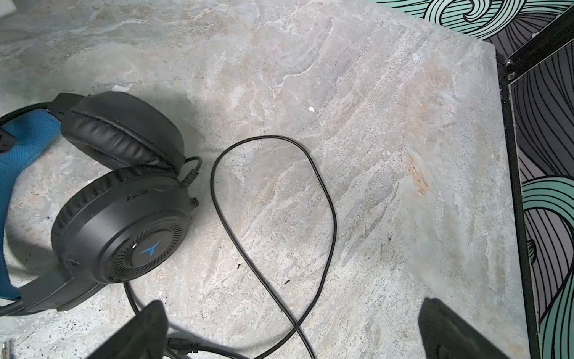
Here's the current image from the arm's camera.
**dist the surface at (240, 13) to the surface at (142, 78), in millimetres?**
179 millimetres or so.

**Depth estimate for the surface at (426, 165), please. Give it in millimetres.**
Around 365 millimetres.

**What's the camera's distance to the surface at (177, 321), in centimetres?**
The surface at (177, 321) sits about 26.4 centimetres away.

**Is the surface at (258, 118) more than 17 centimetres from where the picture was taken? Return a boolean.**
true

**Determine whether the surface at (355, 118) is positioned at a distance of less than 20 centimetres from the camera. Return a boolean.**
false

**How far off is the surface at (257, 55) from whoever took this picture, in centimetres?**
It's 37.7 centimetres away.

